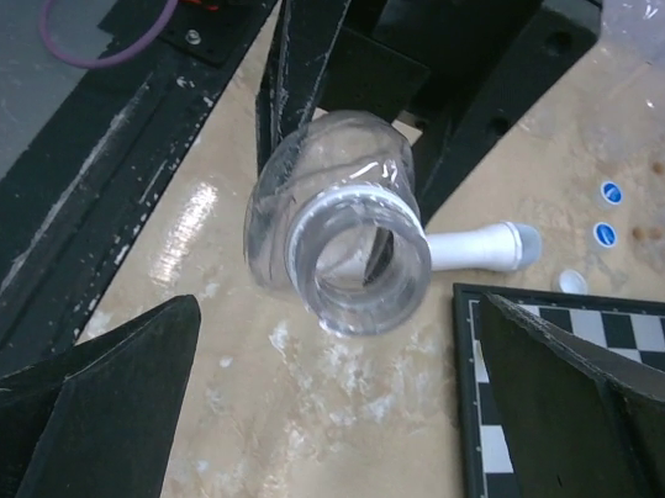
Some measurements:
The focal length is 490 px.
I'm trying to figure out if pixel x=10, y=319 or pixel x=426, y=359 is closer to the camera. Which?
Pixel x=10, y=319.
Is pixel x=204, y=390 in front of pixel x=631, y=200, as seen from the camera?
Yes.
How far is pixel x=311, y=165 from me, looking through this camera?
0.127 meters.
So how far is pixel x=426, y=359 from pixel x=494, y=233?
0.130 meters.
